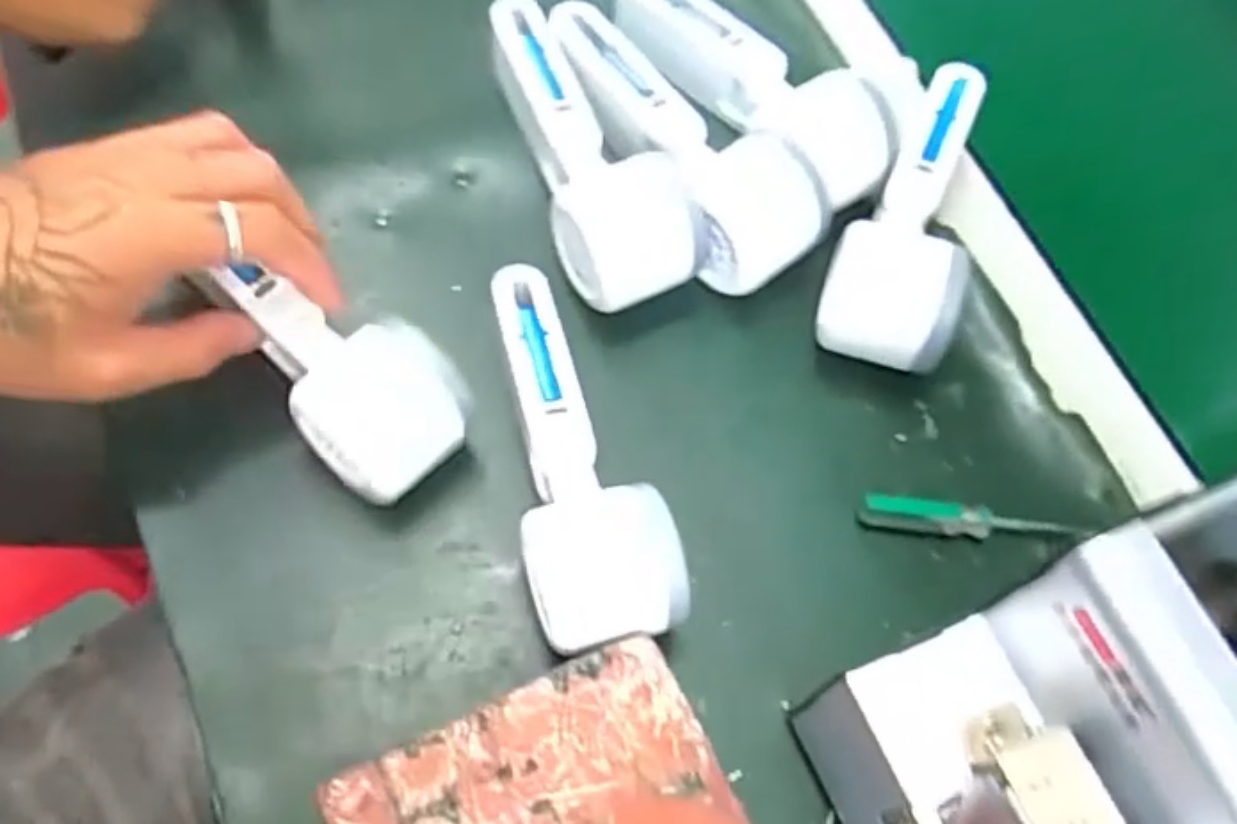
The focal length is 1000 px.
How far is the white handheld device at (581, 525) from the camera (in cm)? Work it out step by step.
Endpoints: (529, 265), (608, 645)
Actual span: about 16.0 cm
Apparent span = sqrt((608 - 529)^2 + (645 - 265)^2) = 388 px
Distance from the camera = focal length * actual span / apparent span = 1000 * 16.0 / 388 = 41.2 cm
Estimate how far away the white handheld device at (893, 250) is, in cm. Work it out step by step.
Endpoints: (957, 64), (875, 366)
Actual span: about 15.0 cm
Apparent span = sqrt((957 - 875)^2 + (366 - 64)^2) = 313 px
Distance from the camera = focal length * actual span / apparent span = 1000 * 15.0 / 313 = 47.9 cm
